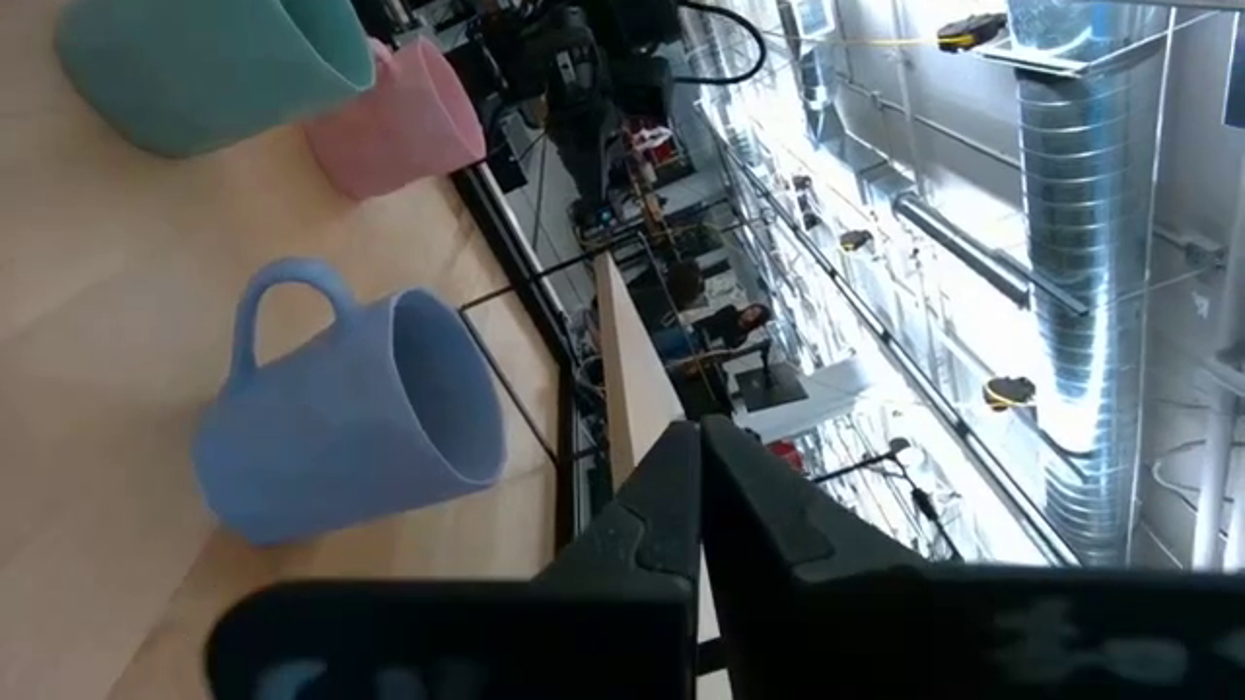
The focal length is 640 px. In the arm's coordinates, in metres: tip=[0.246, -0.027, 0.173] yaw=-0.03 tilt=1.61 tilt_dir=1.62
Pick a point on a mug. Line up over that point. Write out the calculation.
Mug: at (353, 430)
Where the gripper would land: left of the picture
Error right in the picture ≈ -0.003 m
Error up in the picture ≈ 0.111 m
Picture right, in the arm's axes = (cos(yaw), sin(yaw)) = (cos(-0.03), sin(-0.03)) = (1.000, -0.030)
Picture up, in the arm's axes = (-sin(yaw), cos(yaw)) = (0.030, 1.000)
Move = error right · picture right + error up · picture up = -0.003 · (1.000, -0.030) + 0.111 · (0.030, 1.000) = (0.000, 0.111) m
New position = tip + move = (0.246, -0.027) + (0.000, 0.111) = (0.246, 0.084) m
Length of the move = √(0.000² + 0.111²) = 0.111 m
Lined up before the move (within 0.02 m)? 0.111 ≥ 0.02, so no
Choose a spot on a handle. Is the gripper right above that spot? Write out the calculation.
Handle: at (308, 271)
Where the gripper would land: left of the picture
Error right in the picture ≈ -0.061 m (measured in the arm's xy plane; from this camera angle, the point appears right of the landing spot)
Error up in the picture ≈ 0.125 m
Picture right, in the arm's axes = (cos(yaw), sin(yaw)) = (cos(-0.03), sin(-0.03)) = (1.000, -0.030)
Picture up, in the arm's axes = (-sin(yaw), cos(yaw)) = (0.030, 1.000)
Move = error right · picture right + error up · picture up = -0.061 · (1.000, -0.030) + 0.125 · (0.030, 1.000) = (-0.057, 0.127) m
New position = tip + move = (0.246, -0.027) + (-0.057, 0.127) = (0.189, 0.100) m
Length of the move = √((-0.057)² + 0.127²) = 0.139 m
Lined up (within 0.02 m)? 0.139 ≥ 0.02, so no
